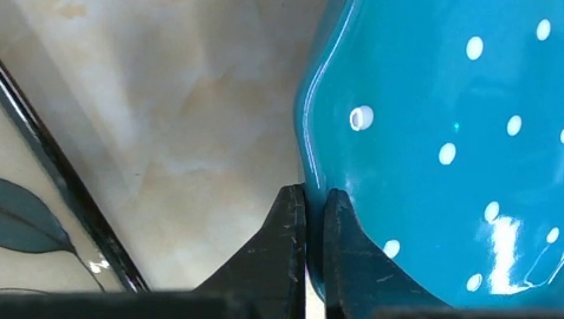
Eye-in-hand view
Prompt: Compared with the spot at pixel (331, 144), is the spot at pixel (293, 54) farther from the camera?
Response: yes

Prompt: Compared with the spot at pixel (66, 230), is the spot at pixel (498, 79) farther from the camera?
Response: yes

Prompt: Compared with the spot at pixel (481, 272), is the spot at pixel (348, 213) farther from the camera?
Response: no

Prompt: Find the distance between the spot at pixel (507, 83) and the camera. In inches, please. Use a full sentence.
Response: The scene depth at the spot at pixel (507, 83) is 6.9 inches.

